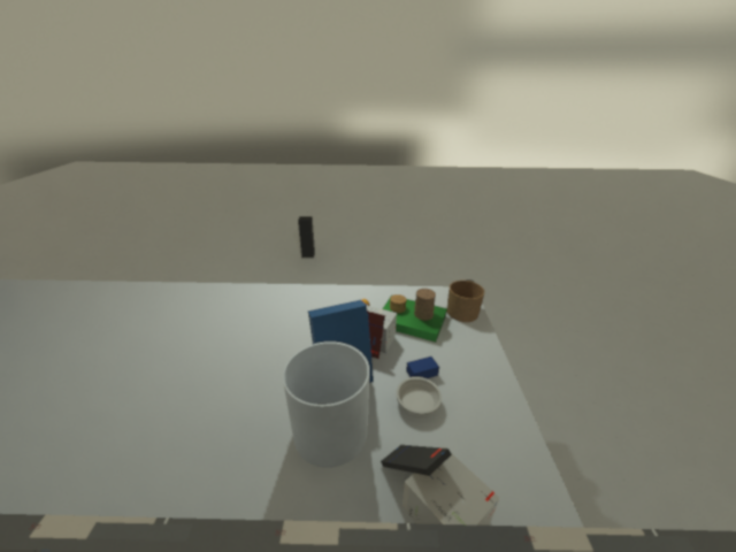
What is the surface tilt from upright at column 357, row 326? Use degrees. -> 15
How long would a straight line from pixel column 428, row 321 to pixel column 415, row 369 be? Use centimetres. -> 17.5
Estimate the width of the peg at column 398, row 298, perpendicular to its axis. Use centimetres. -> 4.3
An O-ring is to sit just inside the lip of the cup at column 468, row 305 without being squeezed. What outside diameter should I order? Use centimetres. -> 8.5
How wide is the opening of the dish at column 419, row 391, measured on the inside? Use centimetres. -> 8.0
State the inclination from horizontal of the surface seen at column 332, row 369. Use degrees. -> 89
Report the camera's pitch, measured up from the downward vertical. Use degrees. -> 59
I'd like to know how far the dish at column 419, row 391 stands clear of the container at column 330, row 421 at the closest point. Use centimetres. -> 6.9
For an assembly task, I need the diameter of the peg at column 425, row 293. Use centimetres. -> 4.9
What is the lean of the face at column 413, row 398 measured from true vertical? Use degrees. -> 90
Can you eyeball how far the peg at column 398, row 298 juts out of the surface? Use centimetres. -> 3.0
